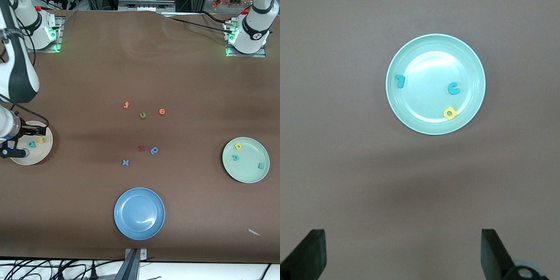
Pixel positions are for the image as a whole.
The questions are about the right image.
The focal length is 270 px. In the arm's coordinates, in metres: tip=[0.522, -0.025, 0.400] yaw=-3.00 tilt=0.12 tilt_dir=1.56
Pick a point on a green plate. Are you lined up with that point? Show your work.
Green plate: pixel (423, 108)
Going straight down, the gripper lands at: (419, 127)
Gap right in the picture ≈ 0.008 m
Gap up in the picture ≈ 0.036 m
Picture right, in the arm's axes = (cos(yaw), sin(yaw)) = (cos(-3.00), sin(-3.00)) = (-0.990, -0.141)
Picture up, in the arm's axes = (-sin(yaw), cos(yaw)) = (0.141, -0.990)
Move = gap right × picture right + gap up × picture up = 0.008 × (-0.990, -0.141) + 0.036 × (0.141, -0.990) = (-0.003, -0.037) m
Goal = tip + move = (0.522, -0.025) + (-0.003, -0.037) = (0.519, -0.062) m
Distance to move = √((-0.003)² + (-0.037)²) = 0.037 m
Lined up (within 0.02 m)? 0.037 ≥ 0.02, so no
